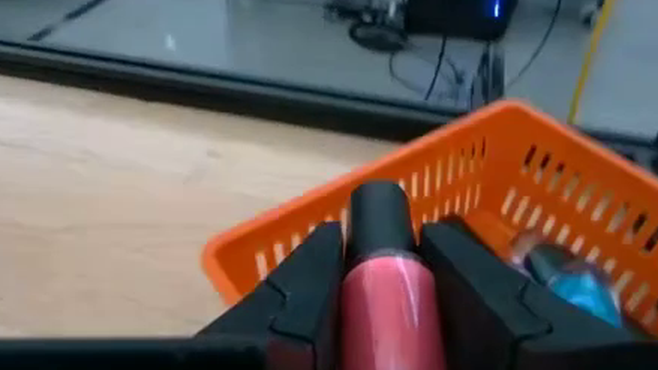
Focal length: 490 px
- how far away is the bin located at (552, 185) from the camera in this shot
- About 20.9 centimeters.
- how far away is the pink nail polish bottle located at (381, 312) from the camera in this shot
- About 8.3 centimeters.
- how far away is pixel (69, 315) from the camera in this shot
- About 19.7 centimeters.
- how far away is pixel (246, 102) from the camera in this shot
- About 29.3 centimeters.
- how far away is pixel (391, 47) from the camera in this shot
- About 211.6 centimeters.
- how far away is pixel (146, 36) from the camera in this shot
- About 218.6 centimeters.
- Tell me how far into the scene pixel (104, 120) sits, measured from the camera.
- 29.3 centimeters or so.
